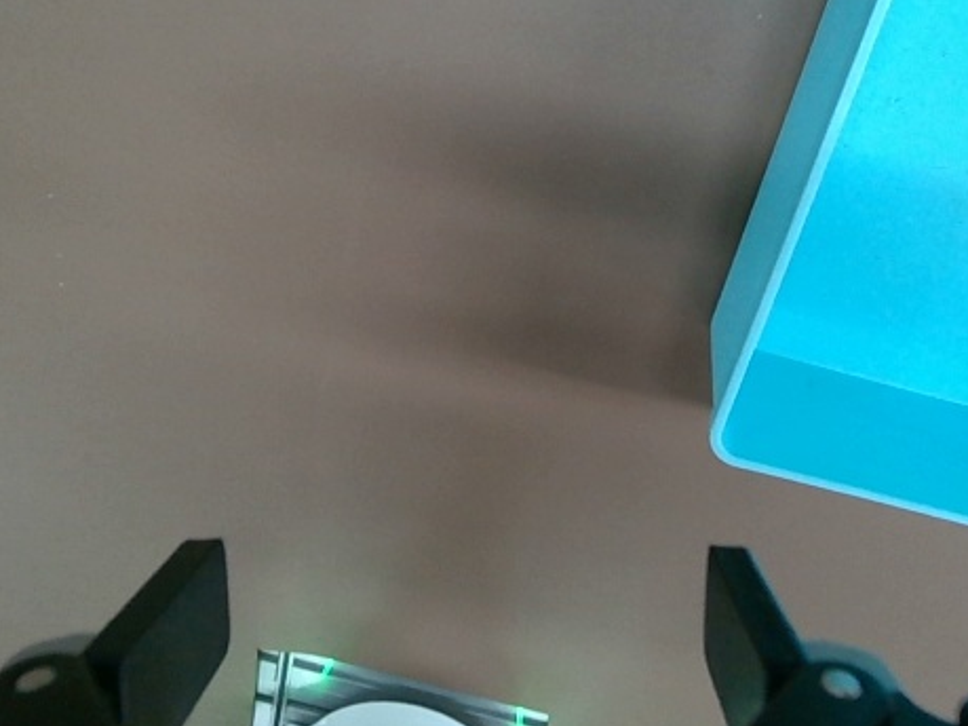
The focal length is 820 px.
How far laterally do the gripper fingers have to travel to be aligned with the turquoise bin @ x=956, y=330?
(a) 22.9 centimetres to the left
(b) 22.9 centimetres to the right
b

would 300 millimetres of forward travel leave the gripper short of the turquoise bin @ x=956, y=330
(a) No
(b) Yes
a

